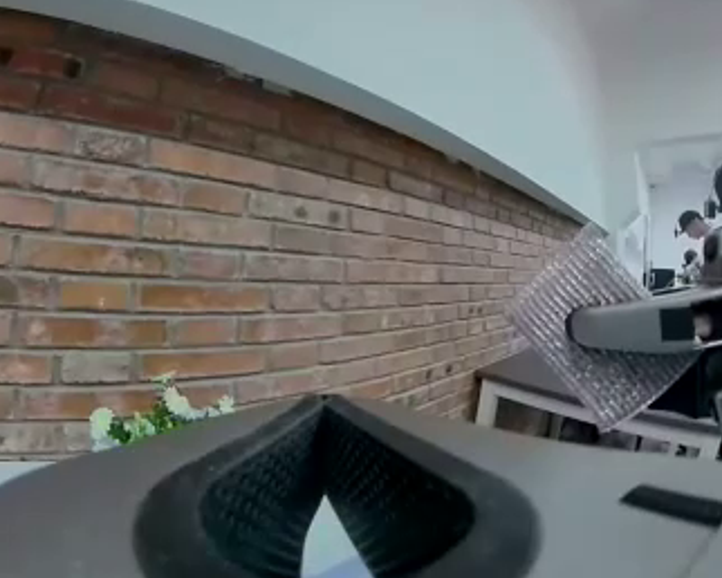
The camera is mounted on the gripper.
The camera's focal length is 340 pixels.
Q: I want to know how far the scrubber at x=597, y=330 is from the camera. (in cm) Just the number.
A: 19.8
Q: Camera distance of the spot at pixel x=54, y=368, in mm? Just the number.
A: 380
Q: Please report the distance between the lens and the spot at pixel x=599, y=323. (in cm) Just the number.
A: 19.7
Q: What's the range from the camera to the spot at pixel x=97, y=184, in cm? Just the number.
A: 39.1
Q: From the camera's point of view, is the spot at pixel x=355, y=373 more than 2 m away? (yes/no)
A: No.
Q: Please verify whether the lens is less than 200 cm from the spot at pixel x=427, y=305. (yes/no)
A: Yes.
